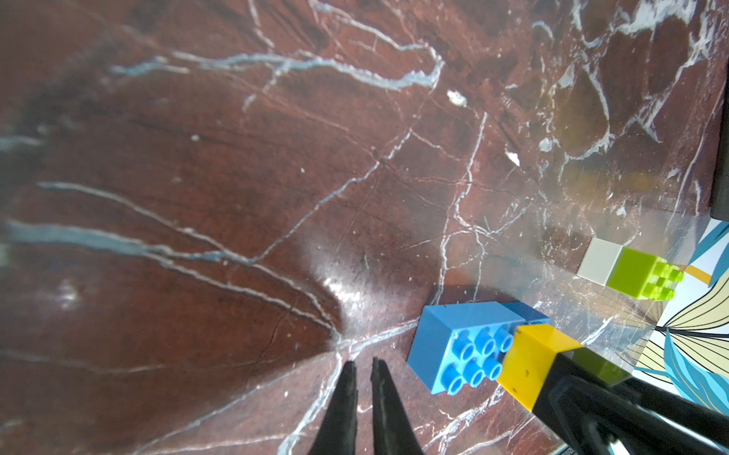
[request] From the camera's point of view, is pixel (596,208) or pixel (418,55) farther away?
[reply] pixel (596,208)
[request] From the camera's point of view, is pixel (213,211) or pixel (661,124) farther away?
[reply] pixel (661,124)
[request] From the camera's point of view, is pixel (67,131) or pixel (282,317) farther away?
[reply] pixel (282,317)
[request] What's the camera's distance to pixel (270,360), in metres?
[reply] 0.091 m
